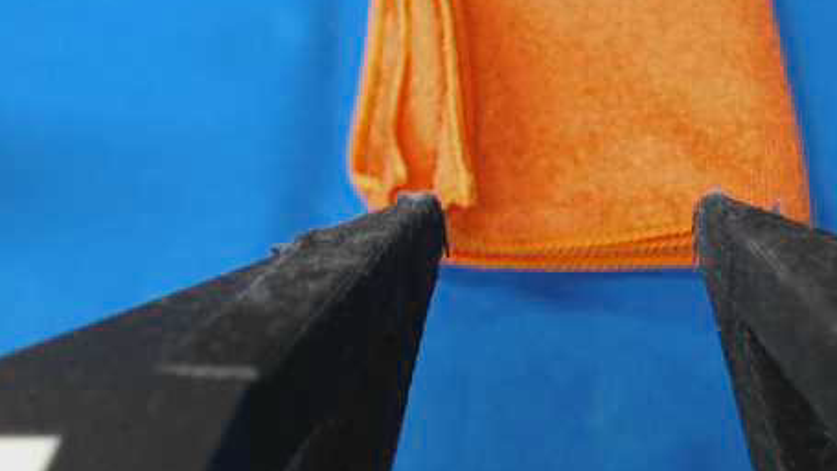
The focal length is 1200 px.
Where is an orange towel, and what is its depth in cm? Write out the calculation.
Location: (571, 72)
Edges: (360, 78), (791, 107)
Size in pixels = √((791 - 360)² + (107 - 78)²) = 432 px
Real size ≈ 14.4 cm
Depth = focal length · real size / size in pixels = 1200 · 14.4 / 432 = 40.0 cm
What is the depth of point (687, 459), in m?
0.329
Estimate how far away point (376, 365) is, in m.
0.124
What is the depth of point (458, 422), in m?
0.339
